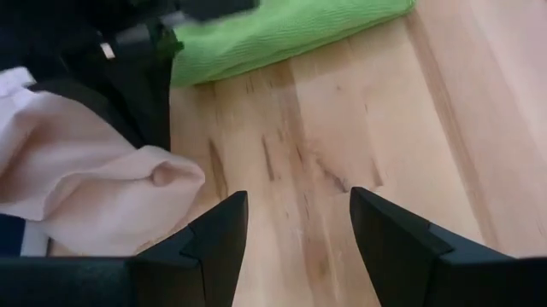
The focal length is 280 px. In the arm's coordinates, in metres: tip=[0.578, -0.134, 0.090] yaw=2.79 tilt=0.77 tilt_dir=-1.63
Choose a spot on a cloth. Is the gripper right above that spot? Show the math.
Cloth: at (105, 193)
Where the gripper would land: (324, 228)
Error right in the picture ≈ -0.137 m
Error up in the picture ≈ 0.022 m
Picture right, in the arm's axes = (cos(yaw), sin(yaw)) = (cos(2.79), sin(2.79)) = (-0.939, 0.344)
Picture up, in the arm's axes = (-sin(yaw), cos(yaw)) = (-0.344, -0.939)
Move = error right × picture right + error up × picture up = -0.137 × (-0.939, 0.344) + 0.022 × (-0.344, -0.939) = (0.121, -0.068) m
Target = tip + move = (0.578, -0.134) + (0.121, -0.068) = (0.699, -0.202) m
Length of the move = √(0.121² + (-0.068)²) = 0.139 m
Lined up (within 0.02 m)? 0.139 ≥ 0.02, so no
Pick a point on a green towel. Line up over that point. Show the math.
Green towel: at (245, 42)
Where the gripper would land: (324, 228)
Error right in the picture ≈ -0.044 m
Error up in the picture ≈ 0.131 m
Picture right, in the arm's axes = (cos(yaw), sin(yaw)) = (cos(2.79), sin(2.79)) = (-0.939, 0.344)
Picture up, in the arm's axes = (-sin(yaw), cos(yaw)) = (-0.344, -0.939)
Move = error right × picture right + error up × picture up = -0.044 × (-0.939, 0.344) + 0.131 × (-0.344, -0.939) = (-0.004, -0.138) m
Target = tip + move = (0.578, -0.134) + (-0.004, -0.138) = (0.574, -0.272) m
Length of the move = √((-0.004)² + (-0.138)²) = 0.138 m
Lined up before moving (within 0.02 m)? 0.138 ≥ 0.02, so no
